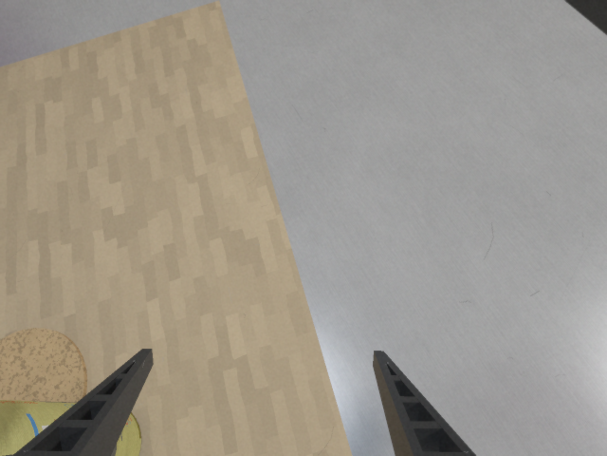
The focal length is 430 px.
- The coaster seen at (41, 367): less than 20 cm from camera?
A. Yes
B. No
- B. No
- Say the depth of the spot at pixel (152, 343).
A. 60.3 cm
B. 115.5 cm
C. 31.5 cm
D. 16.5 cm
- C. 31.5 cm
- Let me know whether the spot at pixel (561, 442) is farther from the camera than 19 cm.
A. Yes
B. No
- A. Yes
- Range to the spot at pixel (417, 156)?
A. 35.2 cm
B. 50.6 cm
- A. 35.2 cm
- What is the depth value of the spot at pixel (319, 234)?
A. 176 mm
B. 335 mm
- B. 335 mm
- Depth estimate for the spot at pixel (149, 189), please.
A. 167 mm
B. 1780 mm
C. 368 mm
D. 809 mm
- C. 368 mm
